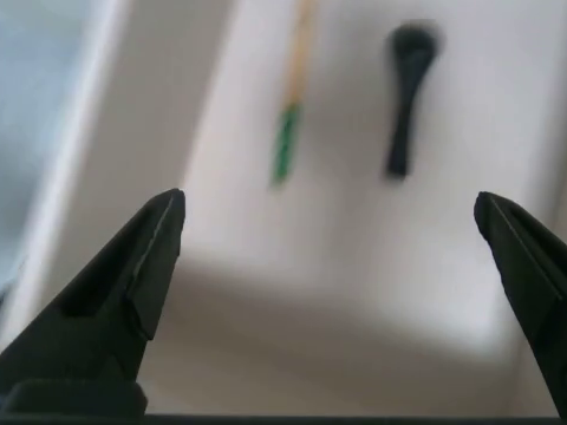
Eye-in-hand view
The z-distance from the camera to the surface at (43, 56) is 88.7 cm.
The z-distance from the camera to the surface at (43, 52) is 88.8 cm.
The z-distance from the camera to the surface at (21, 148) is 89.4 cm.
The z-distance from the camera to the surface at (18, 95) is 89.4 cm.
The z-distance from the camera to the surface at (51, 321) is 7.9 cm.
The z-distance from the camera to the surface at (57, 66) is 87.9 cm.
